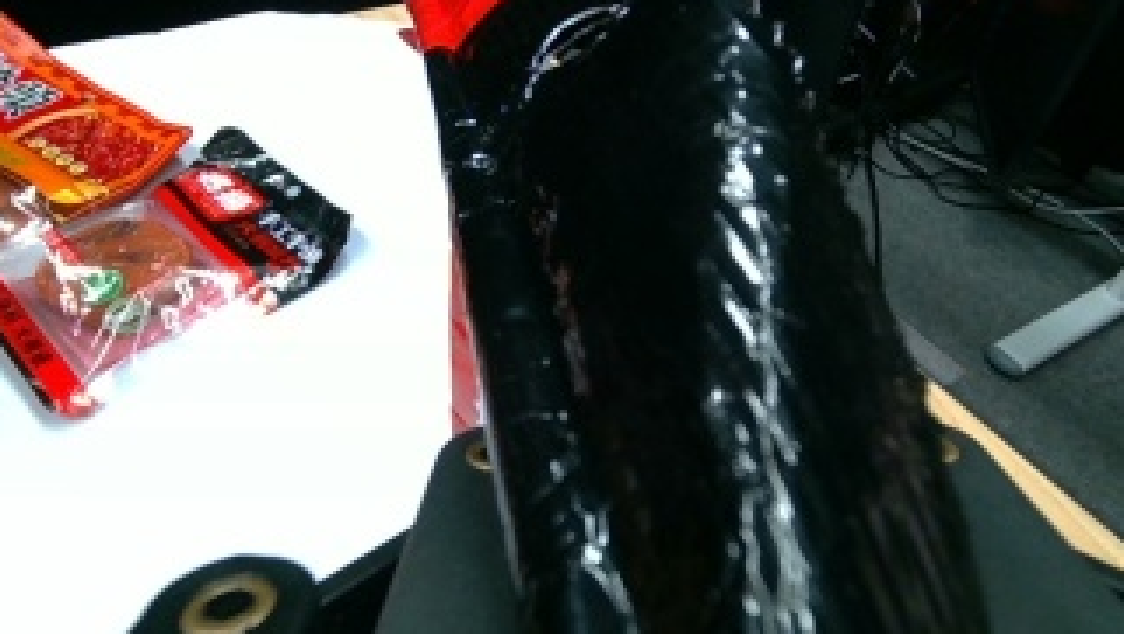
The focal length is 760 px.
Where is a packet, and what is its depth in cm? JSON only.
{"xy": [89, 288], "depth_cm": 33.2}
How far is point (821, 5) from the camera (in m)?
1.503
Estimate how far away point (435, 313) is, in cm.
37.4
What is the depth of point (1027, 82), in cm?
153.2
